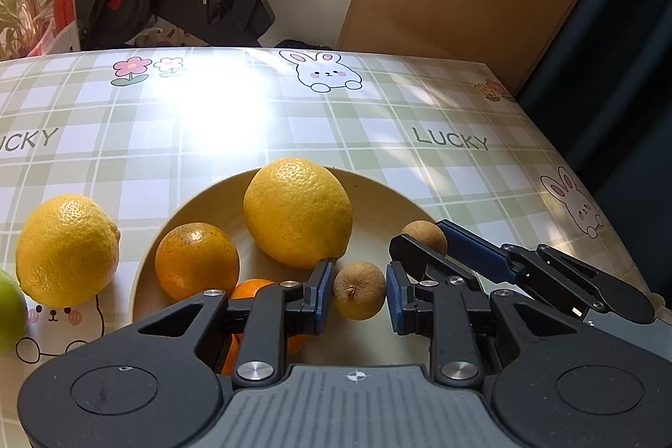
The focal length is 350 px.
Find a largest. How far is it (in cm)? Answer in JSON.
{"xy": [298, 213], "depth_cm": 15.8}
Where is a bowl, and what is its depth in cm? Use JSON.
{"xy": [380, 209], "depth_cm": 22.1}
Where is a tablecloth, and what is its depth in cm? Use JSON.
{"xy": [137, 211], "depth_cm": 17.8}
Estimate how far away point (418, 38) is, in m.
0.484
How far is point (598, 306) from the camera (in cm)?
14.3
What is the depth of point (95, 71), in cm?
23.8
